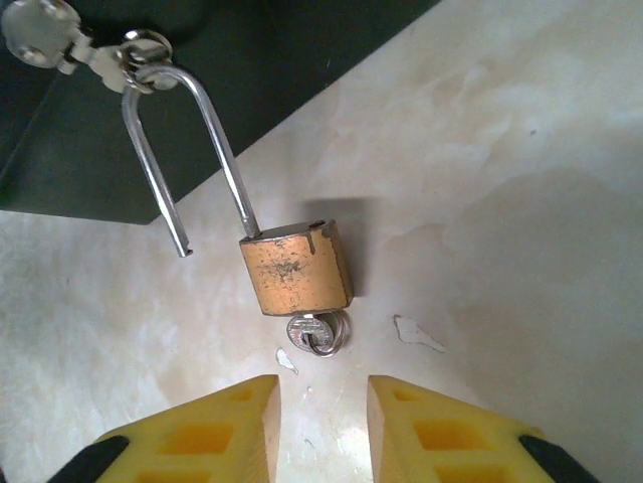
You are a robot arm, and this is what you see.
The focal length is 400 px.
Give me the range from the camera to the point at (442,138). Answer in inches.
4.3 inches.
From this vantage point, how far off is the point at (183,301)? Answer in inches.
7.4 inches.
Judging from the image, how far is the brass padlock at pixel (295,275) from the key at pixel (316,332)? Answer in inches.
0.9 inches.
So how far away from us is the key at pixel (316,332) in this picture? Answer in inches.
5.0 inches.
